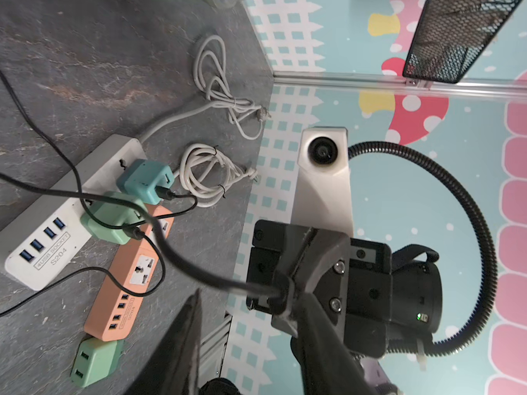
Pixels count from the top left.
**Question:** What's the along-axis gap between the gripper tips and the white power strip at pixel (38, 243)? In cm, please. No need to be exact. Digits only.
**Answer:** 11

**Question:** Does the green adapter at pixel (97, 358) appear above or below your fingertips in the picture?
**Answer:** below

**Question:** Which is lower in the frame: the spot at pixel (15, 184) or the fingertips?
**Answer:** the fingertips

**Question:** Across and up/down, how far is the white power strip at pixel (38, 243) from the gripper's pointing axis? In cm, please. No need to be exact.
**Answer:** left: 18, down: 7

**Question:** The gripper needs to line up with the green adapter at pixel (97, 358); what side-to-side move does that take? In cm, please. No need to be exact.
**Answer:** left: 18

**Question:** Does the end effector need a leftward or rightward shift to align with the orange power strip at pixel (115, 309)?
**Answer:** left

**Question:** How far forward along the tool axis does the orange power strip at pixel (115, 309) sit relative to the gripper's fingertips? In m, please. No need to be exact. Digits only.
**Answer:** 0.14

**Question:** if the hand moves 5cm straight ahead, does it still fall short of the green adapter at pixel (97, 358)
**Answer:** yes

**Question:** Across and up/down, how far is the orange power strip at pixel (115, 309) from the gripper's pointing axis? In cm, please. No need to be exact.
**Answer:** left: 16, down: 19

